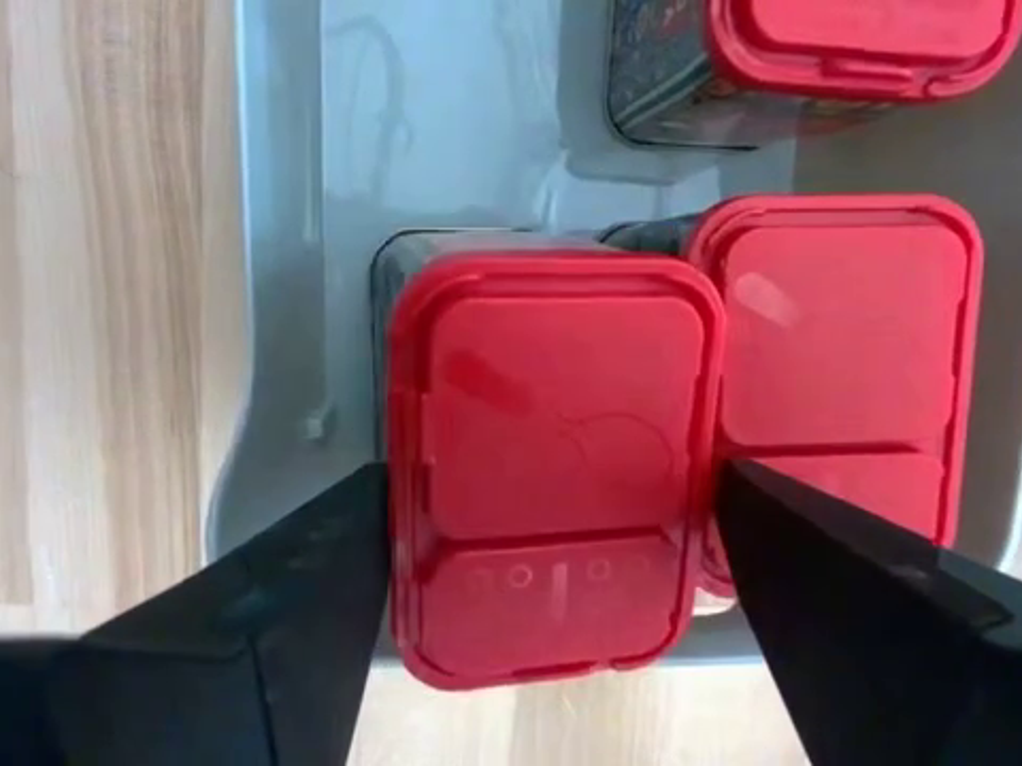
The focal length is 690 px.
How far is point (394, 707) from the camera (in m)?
0.210
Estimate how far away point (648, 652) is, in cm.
10.8
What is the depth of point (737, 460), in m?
0.105
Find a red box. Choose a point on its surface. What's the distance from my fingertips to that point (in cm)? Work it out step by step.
Where the fingertips would meet: at (553, 501), depth ~ 10.9 cm
Red box: at (554, 364), depth ~ 9.6 cm
Ahead = object depth - fingertip depth = 9.6 - 10.9 = -1.3 cm
Right of the fingertips ~ -0.1 cm
Down from the fingertips ~ -2.1 cm
Straight-line distance = sqrt(ahead**2 + right**2 + down**2) = sqrt((-1.3)**2 + (-0.1)**2 + (-2.1)**2) = 2.5 cm
